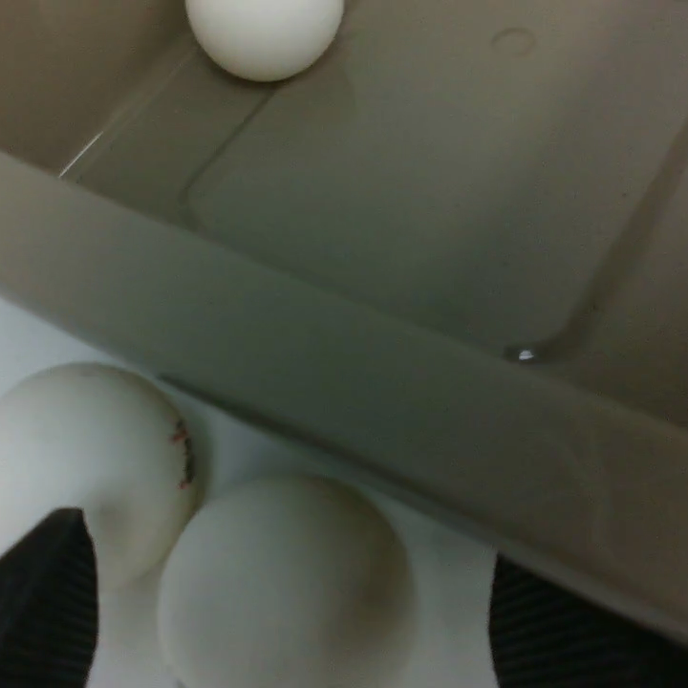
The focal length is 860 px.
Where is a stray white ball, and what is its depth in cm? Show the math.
Location: (263, 36)
Edge pixels: (198, 40), (332, 40)
Apparent size = 332 − 198 = 134 px
Physical size ≈ 3.4 cm
Distance = focal length × physical size ÷ apparent size = 860 × 3.4 ÷ 134 = 21.8 cm
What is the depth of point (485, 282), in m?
0.183
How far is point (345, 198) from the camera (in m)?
0.202
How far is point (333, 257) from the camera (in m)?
0.192
